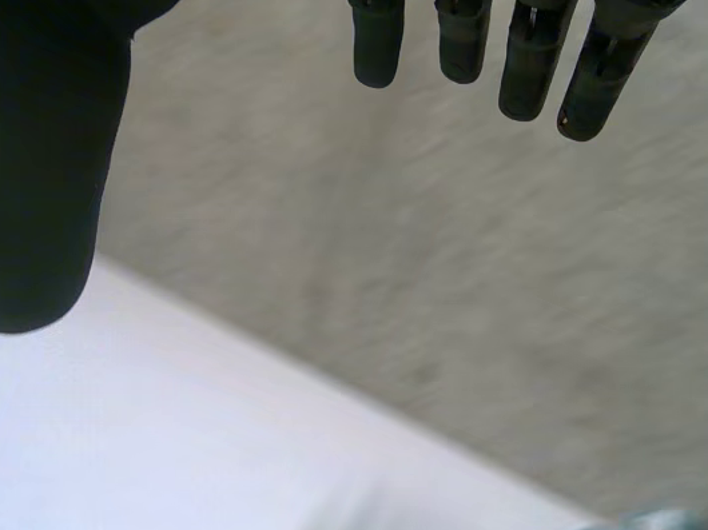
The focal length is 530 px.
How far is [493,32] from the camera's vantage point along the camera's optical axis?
0.651m

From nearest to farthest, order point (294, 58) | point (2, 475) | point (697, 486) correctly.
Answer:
point (2, 475), point (697, 486), point (294, 58)

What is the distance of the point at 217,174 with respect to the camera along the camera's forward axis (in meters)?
0.778

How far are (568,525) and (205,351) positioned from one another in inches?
19.21

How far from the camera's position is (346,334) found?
731 mm

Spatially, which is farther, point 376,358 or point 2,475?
point 376,358

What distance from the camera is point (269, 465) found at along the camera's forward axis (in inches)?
19.22

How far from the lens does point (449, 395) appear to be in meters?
0.694

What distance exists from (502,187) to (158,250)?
518 mm

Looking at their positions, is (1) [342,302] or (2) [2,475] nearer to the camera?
(2) [2,475]

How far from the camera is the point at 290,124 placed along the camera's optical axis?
740mm

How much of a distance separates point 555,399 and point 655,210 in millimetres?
258

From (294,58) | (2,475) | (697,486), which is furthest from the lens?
(294,58)

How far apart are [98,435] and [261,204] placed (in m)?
0.407

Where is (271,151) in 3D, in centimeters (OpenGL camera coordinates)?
(-11.7, 16.1, -75.0)

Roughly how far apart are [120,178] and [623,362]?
0.764 meters

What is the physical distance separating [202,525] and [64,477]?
104mm

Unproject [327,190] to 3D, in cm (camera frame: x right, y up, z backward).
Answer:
(-3.6, 10.3, -72.9)

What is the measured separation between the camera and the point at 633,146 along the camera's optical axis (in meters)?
0.615

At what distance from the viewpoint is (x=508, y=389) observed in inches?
26.41

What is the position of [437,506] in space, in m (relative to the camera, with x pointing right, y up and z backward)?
(0.085, -0.247, -0.533)

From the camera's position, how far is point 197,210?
791 millimetres
